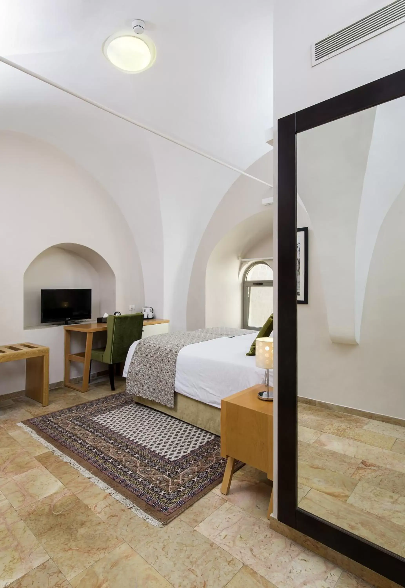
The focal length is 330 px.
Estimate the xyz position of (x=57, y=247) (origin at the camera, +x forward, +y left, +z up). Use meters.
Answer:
(4.94, 2.16, 0.69)

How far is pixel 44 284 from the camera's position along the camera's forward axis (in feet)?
15.8

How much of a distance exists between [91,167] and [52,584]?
443 cm

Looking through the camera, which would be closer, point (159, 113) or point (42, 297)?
point (159, 113)

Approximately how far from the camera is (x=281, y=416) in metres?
1.73

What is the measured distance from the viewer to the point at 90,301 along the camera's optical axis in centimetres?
515

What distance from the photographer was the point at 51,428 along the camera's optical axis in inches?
124

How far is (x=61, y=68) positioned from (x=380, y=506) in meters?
4.01

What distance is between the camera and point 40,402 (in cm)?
387

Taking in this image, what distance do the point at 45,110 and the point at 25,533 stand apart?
12.8ft

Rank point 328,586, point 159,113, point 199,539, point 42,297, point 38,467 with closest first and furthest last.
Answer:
point 328,586, point 199,539, point 38,467, point 159,113, point 42,297

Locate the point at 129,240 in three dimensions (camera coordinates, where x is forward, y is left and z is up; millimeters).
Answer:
(5309, 1173, 853)

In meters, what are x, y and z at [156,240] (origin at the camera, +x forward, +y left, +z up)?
(5.16, 0.72, 0.84)

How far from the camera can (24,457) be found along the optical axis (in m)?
2.62

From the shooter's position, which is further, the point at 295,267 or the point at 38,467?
the point at 38,467

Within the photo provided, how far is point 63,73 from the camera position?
3.12m

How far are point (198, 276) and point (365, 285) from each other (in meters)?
4.15

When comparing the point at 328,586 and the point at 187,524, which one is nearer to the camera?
the point at 328,586

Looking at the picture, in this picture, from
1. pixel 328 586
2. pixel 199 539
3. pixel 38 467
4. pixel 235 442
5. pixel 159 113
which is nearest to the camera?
pixel 328 586

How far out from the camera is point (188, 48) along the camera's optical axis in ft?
9.98

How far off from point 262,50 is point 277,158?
1.89 meters

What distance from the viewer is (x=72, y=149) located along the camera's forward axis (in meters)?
4.29

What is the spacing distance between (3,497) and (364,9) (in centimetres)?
333
